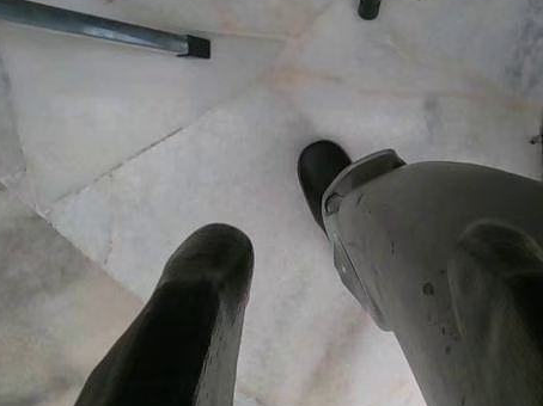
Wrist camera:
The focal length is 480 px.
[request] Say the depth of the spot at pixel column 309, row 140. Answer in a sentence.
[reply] Along the camera's viewing axis, the spot at pixel column 309, row 140 is 57.9 cm out.
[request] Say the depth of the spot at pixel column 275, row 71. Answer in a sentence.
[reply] Along the camera's viewing axis, the spot at pixel column 275, row 71 is 56.9 cm out.
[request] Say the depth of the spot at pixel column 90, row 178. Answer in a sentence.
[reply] Along the camera's viewing axis, the spot at pixel column 90, row 178 is 58.9 cm out.
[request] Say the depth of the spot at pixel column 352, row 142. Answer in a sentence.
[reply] Along the camera's viewing axis, the spot at pixel column 352, row 142 is 57.7 cm out.
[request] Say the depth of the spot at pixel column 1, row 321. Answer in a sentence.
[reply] Along the camera's viewing axis, the spot at pixel column 1, row 321 is 61.7 cm out.
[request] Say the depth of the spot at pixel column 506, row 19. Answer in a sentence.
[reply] Along the camera's viewing axis, the spot at pixel column 506, row 19 is 55.0 cm out.
